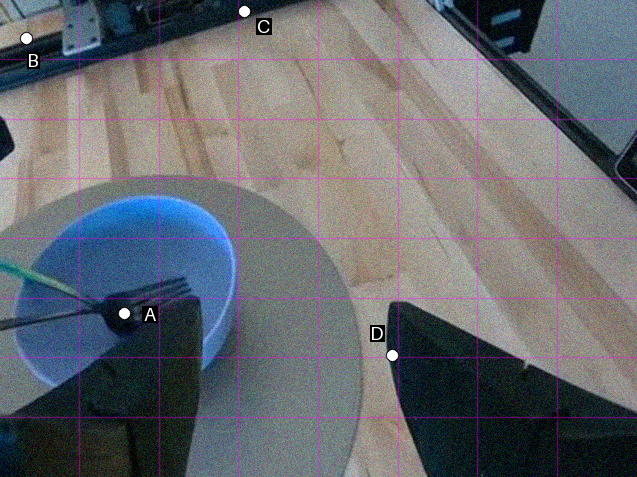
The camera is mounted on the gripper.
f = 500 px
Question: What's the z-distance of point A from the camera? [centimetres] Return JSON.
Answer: {"answer_cm": 34.4}

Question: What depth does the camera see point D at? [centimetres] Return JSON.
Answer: {"answer_cm": 10.6}

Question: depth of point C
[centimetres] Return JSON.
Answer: {"answer_cm": 62.0}

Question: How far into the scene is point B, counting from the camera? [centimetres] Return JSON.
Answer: {"answer_cm": 63.0}

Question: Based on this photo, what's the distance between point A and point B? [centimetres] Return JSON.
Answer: {"answer_cm": 50.6}

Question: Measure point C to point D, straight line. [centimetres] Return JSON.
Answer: {"answer_cm": 61.1}

